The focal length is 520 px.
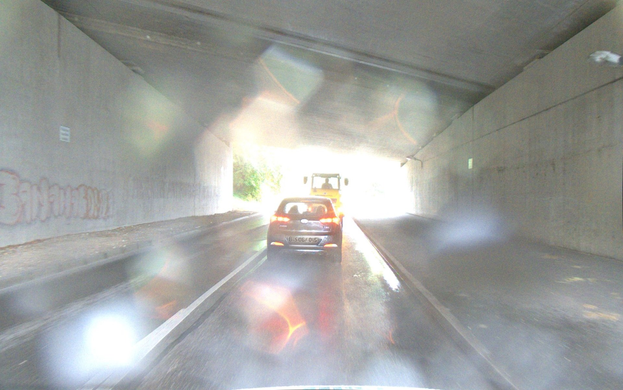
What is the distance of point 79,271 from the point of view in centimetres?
995

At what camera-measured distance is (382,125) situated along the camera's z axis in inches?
1233

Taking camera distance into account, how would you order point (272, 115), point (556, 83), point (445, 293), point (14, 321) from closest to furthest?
point (14, 321), point (445, 293), point (556, 83), point (272, 115)

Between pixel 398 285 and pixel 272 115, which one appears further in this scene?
pixel 272 115

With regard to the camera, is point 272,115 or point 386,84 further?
point 272,115

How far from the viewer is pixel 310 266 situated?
1113 centimetres

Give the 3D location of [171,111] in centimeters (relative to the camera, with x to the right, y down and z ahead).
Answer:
(-686, -360, 2479)

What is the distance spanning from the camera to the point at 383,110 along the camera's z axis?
27188mm

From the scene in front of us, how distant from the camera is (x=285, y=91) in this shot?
23794 mm

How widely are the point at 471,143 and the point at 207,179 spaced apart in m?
16.0

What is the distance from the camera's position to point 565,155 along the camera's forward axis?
47.1ft

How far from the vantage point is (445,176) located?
29.3 m

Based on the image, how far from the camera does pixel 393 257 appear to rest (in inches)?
481

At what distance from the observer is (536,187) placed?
53.8 ft

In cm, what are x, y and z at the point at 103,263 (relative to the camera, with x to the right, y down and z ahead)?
(-459, 146, 1130)

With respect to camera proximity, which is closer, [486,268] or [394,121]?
[486,268]

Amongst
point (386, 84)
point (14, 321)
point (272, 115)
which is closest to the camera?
point (14, 321)

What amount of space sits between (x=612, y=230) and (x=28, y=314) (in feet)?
38.5

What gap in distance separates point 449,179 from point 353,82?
9.09m

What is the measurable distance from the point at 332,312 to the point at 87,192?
9.39 metres

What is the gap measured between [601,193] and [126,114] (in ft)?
51.4

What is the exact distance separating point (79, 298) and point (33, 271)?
7.67ft

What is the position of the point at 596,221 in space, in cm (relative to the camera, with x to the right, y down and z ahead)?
(678, 69, 1269)
